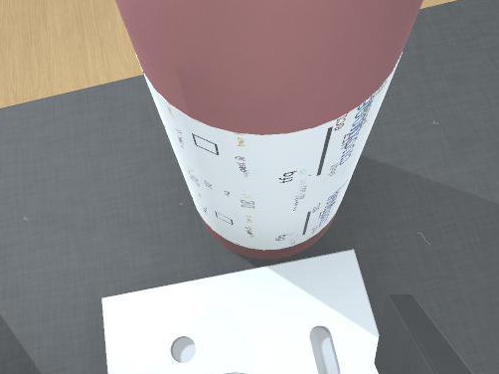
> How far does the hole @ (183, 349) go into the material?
0.5 centimeters
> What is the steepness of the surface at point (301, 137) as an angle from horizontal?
90°
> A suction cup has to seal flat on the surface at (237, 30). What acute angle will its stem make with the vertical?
62°
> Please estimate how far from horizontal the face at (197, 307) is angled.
0°
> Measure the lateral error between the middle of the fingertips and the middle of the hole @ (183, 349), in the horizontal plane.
0.8 centimeters
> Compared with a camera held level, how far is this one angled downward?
67°
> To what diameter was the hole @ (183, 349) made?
1.0 centimeters
